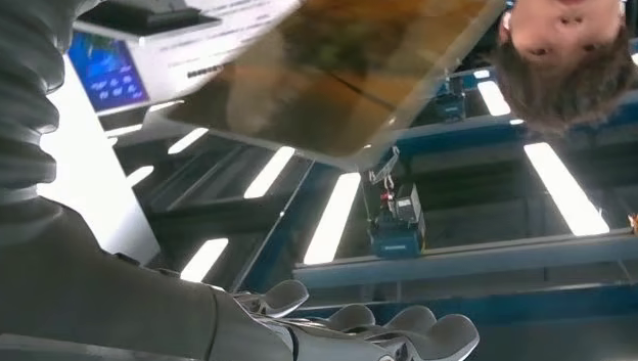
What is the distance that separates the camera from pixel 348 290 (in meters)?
2.743

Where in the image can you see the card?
[352,64]

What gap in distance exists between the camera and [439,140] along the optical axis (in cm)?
442.9

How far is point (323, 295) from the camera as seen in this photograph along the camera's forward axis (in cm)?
280.6

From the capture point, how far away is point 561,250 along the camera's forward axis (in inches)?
87.46

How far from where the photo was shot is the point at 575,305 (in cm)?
199.9

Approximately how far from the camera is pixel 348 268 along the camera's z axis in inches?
105.35

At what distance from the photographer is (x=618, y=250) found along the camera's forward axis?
6.952ft
